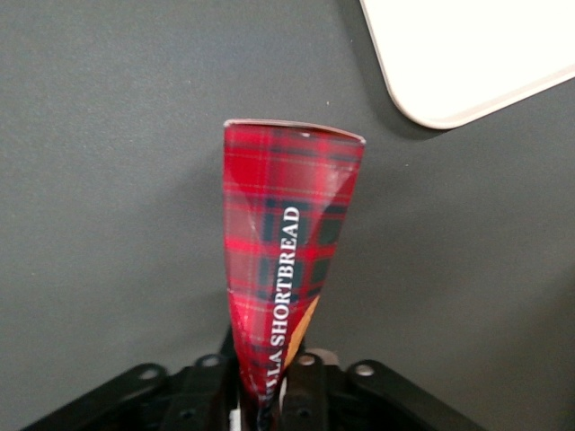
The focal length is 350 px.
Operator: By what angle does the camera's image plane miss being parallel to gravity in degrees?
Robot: 76
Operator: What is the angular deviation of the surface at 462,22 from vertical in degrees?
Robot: 88
